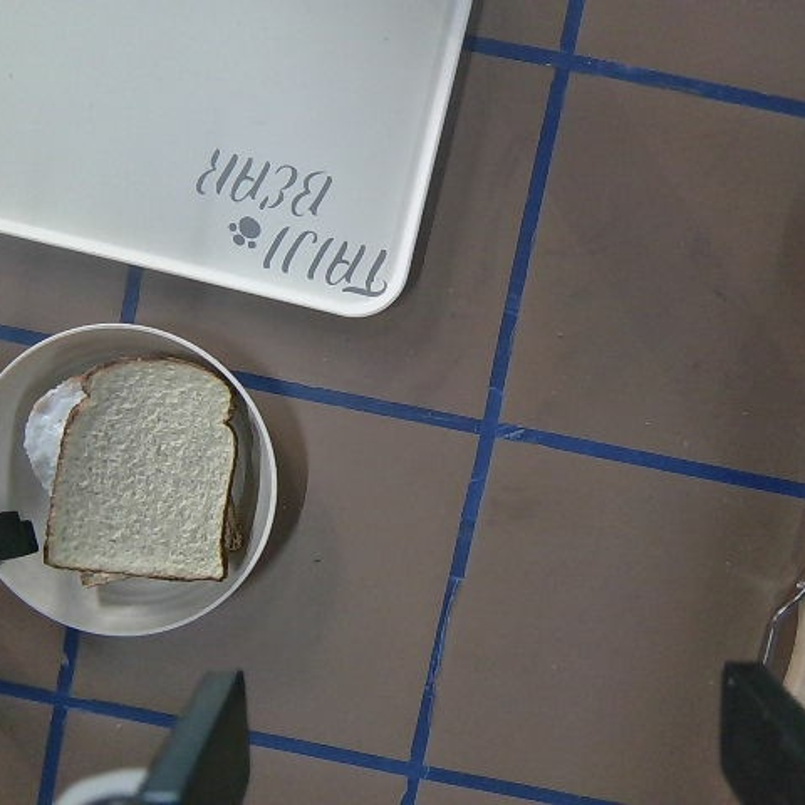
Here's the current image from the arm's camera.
Is the plate at (128, 607) further left than the gripper is? Return JSON. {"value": true}
How big is the sideways gap from the hand to the bread at (140, 503), and which way in mm? A rough figure will do. Return JSON. Use signs: + is right. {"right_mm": -188}
